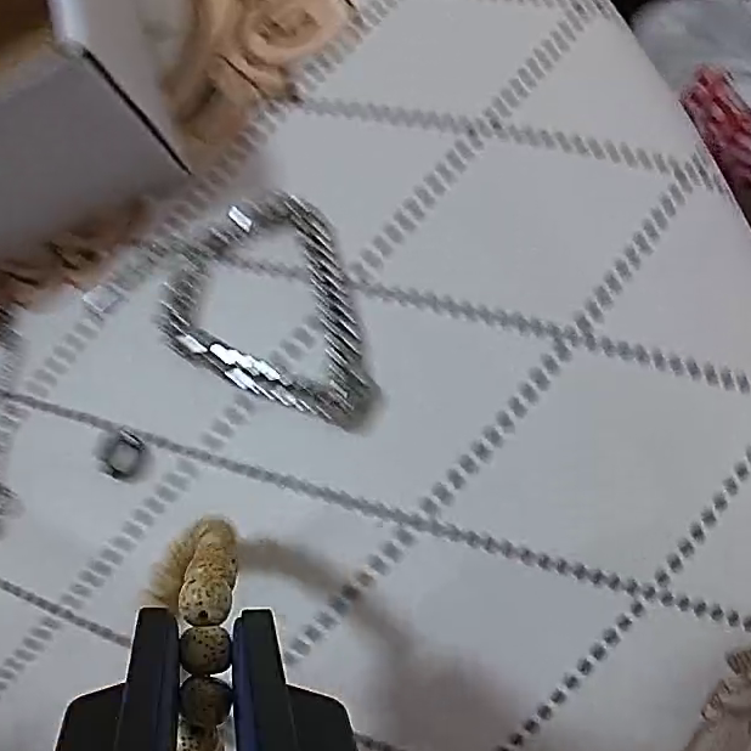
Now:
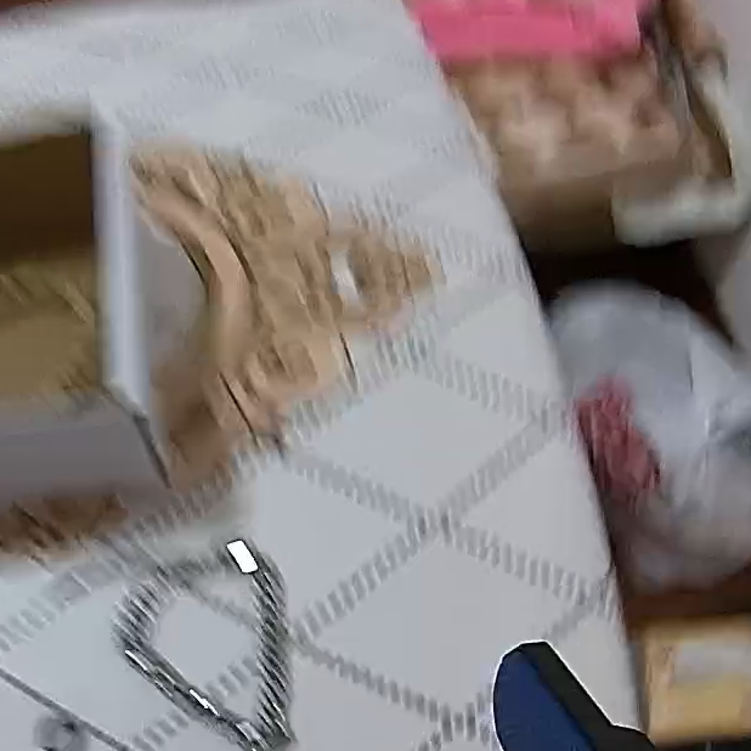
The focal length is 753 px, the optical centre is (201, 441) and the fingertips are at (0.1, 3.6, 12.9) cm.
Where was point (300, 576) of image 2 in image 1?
[347, 215]
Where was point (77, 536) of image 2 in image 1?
[109, 249]
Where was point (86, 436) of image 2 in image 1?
[55, 110]
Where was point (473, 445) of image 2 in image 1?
[508, 50]
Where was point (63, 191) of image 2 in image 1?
out of view
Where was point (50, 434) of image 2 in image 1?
[11, 108]
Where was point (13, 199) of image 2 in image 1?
out of view
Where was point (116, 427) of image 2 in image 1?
[71, 76]
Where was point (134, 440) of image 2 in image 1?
[105, 93]
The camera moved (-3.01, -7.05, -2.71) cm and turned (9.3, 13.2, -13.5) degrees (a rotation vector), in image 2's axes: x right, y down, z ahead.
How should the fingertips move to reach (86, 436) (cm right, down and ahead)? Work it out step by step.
Same point in image 1: (55, 110)
Lens distortion: too large to triangulate
Estimated depth ~ 21.4 cm
Right of the camera = (x - centre x) * depth / focal length = (86 - 201) * 21.4 / 753 = -3.3 cm
Down from the camera = (y - centre y) * depth / focal length = (436 - 441) * 21.4 / 753 = -0.1 cm
Offset = (right, down, depth) - fingertips = (-3.3, -0.1, 21.4) - (0.1, 3.6, 12.9) = (-3.4, -3.7, 8.5) cm
Between the fingers? no
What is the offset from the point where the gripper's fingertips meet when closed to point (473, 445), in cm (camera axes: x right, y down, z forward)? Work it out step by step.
Same point in image 1: (508, 50)
Lens distortion: too large to triangulate
Estimated depth ~ 26.0 cm
Right of the camera ~ 9.8 cm
Down from the camera ~ 0.1 cm
Offset = (right, down, depth) - fingertips = (9.8, 0.1, 26.0) - (0.1, 3.6, 12.9) = (9.7, -3.5, 13.1) cm
Between the fingers? no
